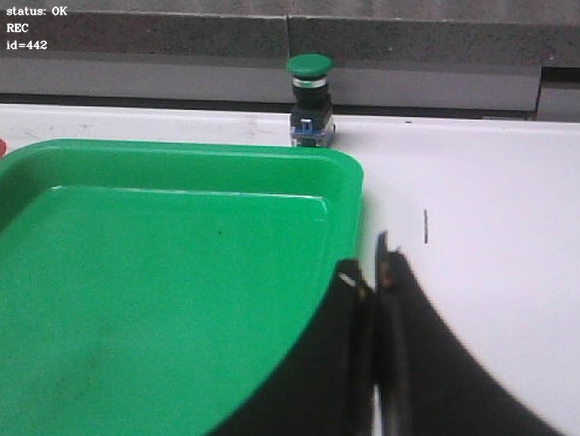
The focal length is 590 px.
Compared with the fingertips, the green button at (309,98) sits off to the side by 48 mm to the left.
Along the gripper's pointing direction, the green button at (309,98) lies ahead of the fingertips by 362 mm.
